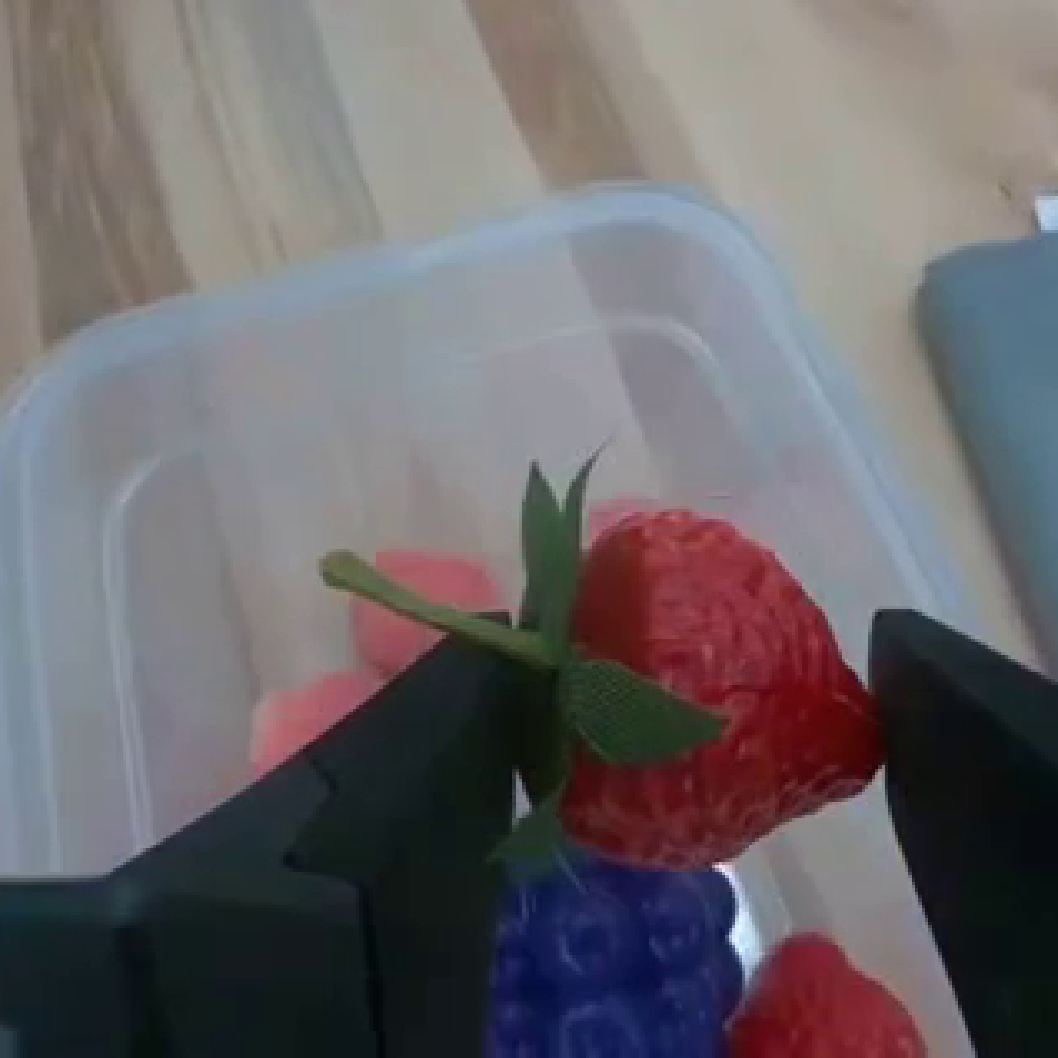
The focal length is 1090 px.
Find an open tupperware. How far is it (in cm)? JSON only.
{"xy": [161, 530], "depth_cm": 24.1}
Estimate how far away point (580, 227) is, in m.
0.17
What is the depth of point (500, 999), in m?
0.15
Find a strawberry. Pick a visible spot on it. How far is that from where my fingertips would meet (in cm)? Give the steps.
Where the fingertips would meet: pixel (700, 650), depth ≈ 10.9 cm
Strawberry: pixel (690, 697), depth ≈ 9.7 cm
Forward = object depth - fingertip depth = 9.7 - 10.9 = -1.2 cm
Right of the fingertips ≈ -0.2 cm
Down from the fingertips ≈ 0.2 cm
Distance = √(forward² + right² + down²) = √((-1.2)² + (-0.2)² + 0.2²) = 1.2 cm
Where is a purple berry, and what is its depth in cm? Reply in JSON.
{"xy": [620, 976], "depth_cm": 15.1}
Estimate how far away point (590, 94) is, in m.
0.30
